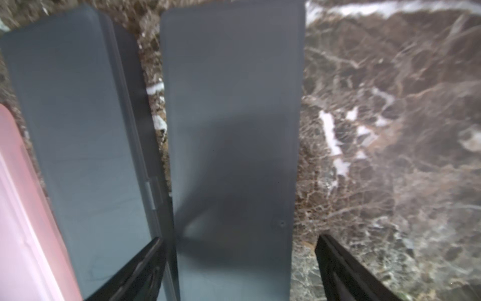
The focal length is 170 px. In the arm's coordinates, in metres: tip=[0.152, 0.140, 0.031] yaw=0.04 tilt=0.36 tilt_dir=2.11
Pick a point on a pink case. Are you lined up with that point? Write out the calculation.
Pink case: at (47, 268)
Where the gripper would land: (239, 247)
Offset right in the image ≈ -0.158 m
Offset up in the image ≈ -0.045 m
Image right, in the arm's axes = (cos(yaw), sin(yaw)) = (cos(0.04), sin(0.04)) = (0.999, 0.040)
Image up, in the arm's axes = (-sin(yaw), cos(yaw)) = (-0.040, 0.999)
Move = offset right × image right + offset up × image up = -0.158 × (0.999, 0.040) + (-0.045) × (-0.040, 0.999) = (-0.156, -0.051) m
Goal = tip + move = (0.152, 0.140) + (-0.156, -0.051) = (-0.004, 0.089) m
Length of the move = √((-0.156)² + (-0.051)²) = 0.164 m
Lined up (within 0.02 m)? 0.164 ≥ 0.02, so no
